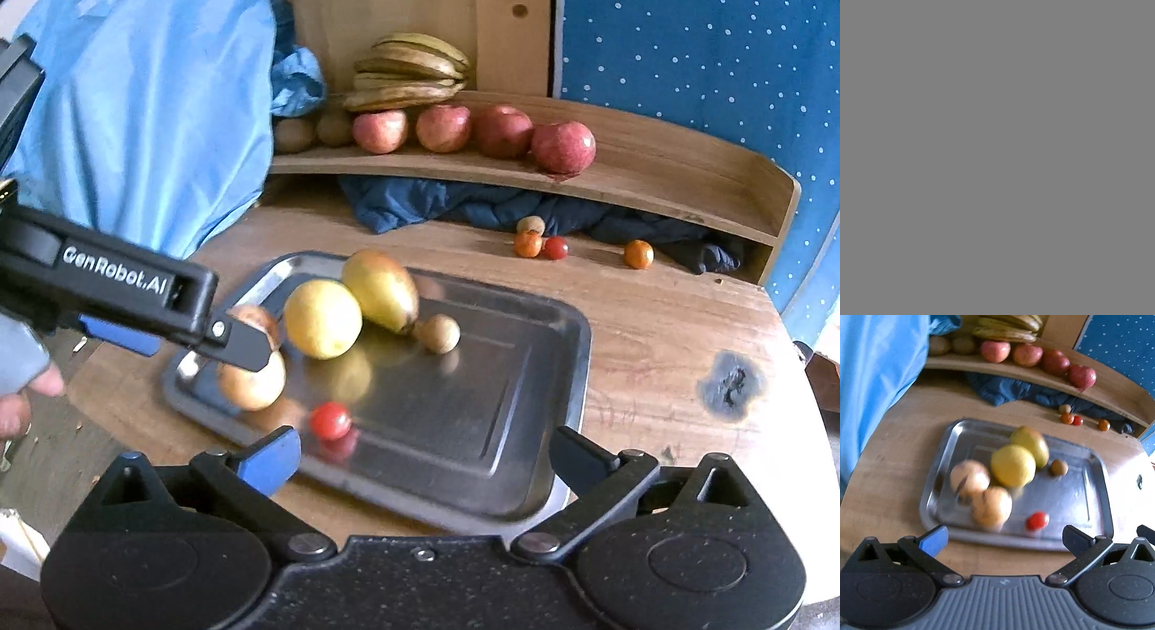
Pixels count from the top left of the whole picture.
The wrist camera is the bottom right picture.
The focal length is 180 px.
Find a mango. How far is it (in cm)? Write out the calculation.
Position in the image: (1031, 444)
Opposite edges: (1016, 429), (1048, 460)
Size in the image = √((1048 - 1016)² + (460 - 429)²) = 45 px
Real size ≈ 7.0 cm
Depth = focal length × real size / size in the image = 180 × 7.0 / 45 = 28.0 cm
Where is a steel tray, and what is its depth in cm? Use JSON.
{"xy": [1096, 508], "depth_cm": 28.4}
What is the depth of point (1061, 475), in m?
0.290
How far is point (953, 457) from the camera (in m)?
0.271
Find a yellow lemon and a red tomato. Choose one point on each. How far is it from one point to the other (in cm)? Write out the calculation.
Yellow lemon: at (1013, 465), depth ≈ 23.1 cm
Red tomato: at (1037, 521), depth ≈ 23.1 cm
Difference in the image plane ≈ 7.9 cm
Depth difference = 23.1 - 23.1 = 0.0 cm
Total distance = √(difference in the image plane² + depth difference²) = √(7.9² + 0.0²) = 7.9 cm
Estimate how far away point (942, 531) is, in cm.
12.3
